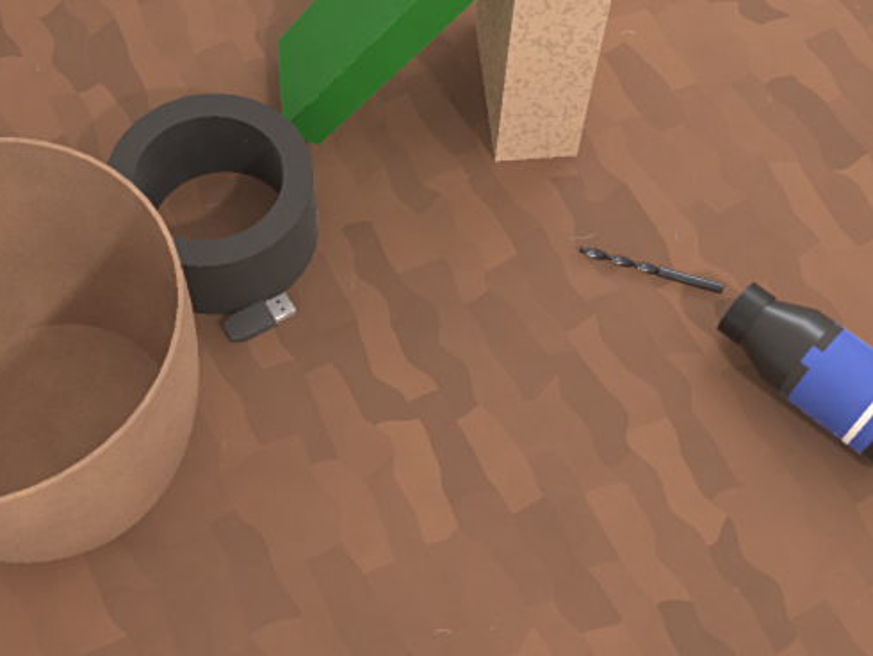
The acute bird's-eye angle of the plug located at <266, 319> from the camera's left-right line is 30 deg.
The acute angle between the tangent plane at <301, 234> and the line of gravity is 0 deg.
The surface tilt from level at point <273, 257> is 90 deg.
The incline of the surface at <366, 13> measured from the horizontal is 51 deg.
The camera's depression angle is 61 deg.
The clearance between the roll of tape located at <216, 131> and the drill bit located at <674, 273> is 141 mm.
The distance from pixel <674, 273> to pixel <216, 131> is 253 mm.
